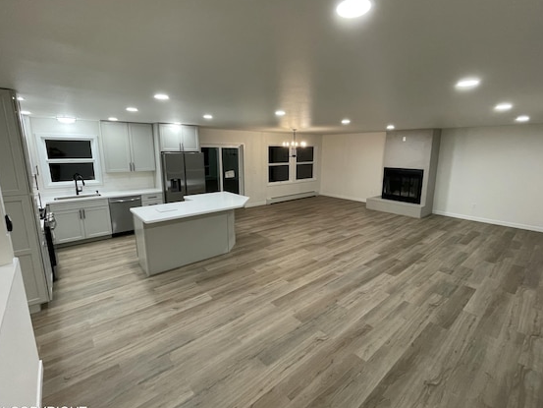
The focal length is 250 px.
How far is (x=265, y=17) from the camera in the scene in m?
1.15

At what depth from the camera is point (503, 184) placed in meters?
5.53

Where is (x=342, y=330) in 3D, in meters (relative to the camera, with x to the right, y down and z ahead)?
(0.72, 1.26, 2.48)

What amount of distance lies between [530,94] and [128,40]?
12.2ft

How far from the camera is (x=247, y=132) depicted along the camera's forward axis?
23.4 ft

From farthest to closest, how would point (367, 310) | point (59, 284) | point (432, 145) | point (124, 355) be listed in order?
1. point (432, 145)
2. point (59, 284)
3. point (367, 310)
4. point (124, 355)

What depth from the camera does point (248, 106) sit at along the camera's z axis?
3408 millimetres

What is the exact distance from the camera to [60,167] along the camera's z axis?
493cm

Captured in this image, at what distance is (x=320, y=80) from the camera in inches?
84.1

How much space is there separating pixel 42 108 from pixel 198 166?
283 centimetres

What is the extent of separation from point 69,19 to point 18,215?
252 centimetres

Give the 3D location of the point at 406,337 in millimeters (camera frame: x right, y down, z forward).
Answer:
(1309, 1288, 2381)

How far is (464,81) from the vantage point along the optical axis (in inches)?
81.9

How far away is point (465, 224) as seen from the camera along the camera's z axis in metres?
5.79

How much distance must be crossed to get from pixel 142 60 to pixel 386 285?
11.6 feet

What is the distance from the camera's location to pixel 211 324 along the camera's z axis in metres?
2.60

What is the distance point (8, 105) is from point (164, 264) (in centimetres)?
246

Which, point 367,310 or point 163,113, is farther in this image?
point 163,113

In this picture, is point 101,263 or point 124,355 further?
point 101,263

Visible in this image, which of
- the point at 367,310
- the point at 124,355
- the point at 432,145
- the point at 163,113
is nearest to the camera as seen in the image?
the point at 124,355

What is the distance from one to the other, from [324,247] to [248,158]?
3.86 m

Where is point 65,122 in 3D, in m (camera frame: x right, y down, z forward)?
(-3.94, -1.57, 4.86)

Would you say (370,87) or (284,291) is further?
(284,291)
